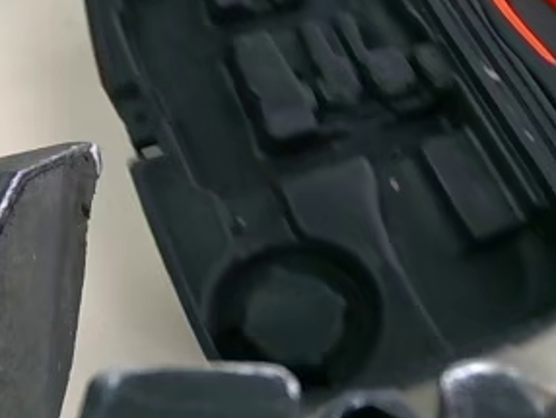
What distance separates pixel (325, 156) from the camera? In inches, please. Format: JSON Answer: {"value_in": 11.9}
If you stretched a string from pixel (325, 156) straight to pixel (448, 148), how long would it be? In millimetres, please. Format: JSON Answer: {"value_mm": 48}
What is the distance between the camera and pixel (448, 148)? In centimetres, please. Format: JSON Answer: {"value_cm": 29.8}
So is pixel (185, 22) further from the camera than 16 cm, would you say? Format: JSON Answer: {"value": true}
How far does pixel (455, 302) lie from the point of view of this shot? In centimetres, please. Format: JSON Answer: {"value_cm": 27.1}
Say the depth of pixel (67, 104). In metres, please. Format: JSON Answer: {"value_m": 0.330}
